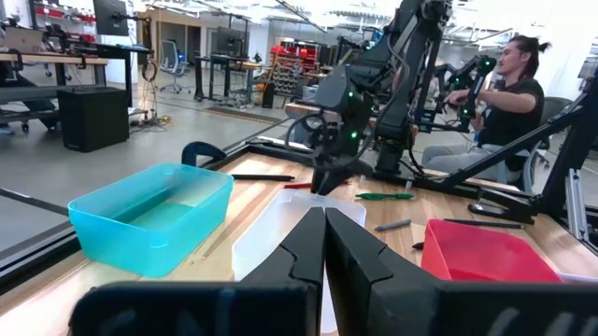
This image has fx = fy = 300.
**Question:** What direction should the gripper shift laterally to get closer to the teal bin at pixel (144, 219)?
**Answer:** Left

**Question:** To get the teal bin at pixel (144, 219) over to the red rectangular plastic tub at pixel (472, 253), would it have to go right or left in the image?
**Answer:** Right

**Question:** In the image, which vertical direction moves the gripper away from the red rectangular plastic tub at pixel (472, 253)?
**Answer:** Up

